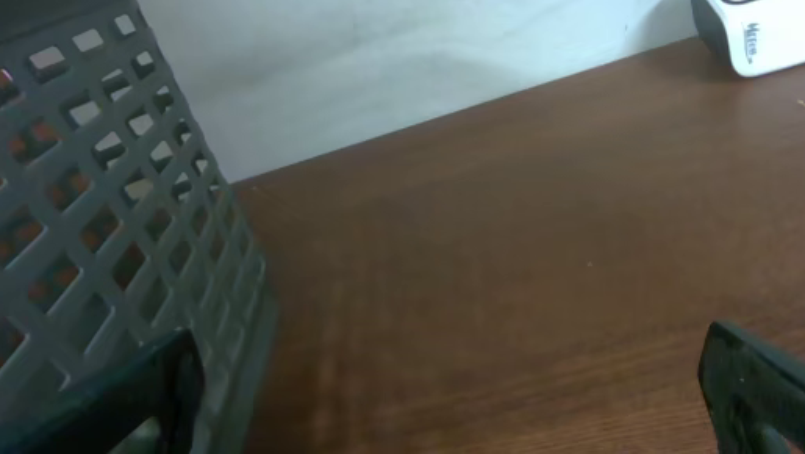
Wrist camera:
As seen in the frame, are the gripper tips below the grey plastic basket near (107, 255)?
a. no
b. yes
b. yes

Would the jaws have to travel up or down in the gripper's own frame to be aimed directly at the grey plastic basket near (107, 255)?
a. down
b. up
a. down

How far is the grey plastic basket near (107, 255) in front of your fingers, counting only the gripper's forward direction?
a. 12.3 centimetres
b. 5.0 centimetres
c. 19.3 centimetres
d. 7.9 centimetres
a. 12.3 centimetres

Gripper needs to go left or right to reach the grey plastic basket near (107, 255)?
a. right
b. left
b. left

